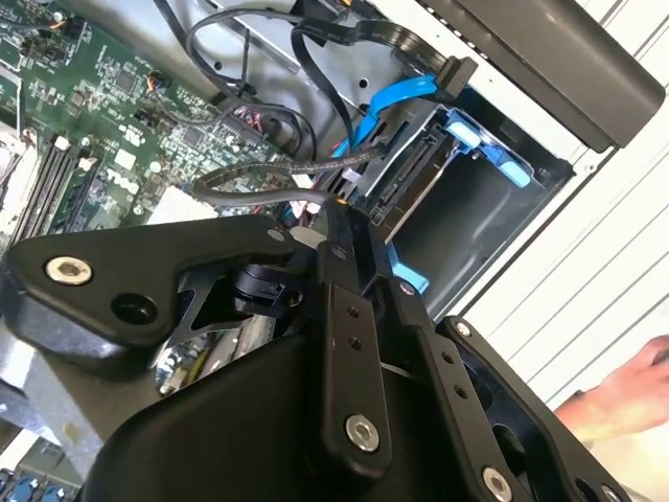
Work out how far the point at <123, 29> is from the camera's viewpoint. Around 29.9 cm.
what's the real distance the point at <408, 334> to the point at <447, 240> Around 16.6 cm.
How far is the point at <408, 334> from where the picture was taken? Around 10.4 cm.
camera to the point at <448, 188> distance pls Around 29.7 cm.
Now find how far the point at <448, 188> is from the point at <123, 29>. Around 26.3 cm.
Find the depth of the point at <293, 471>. Around 6.3 cm.
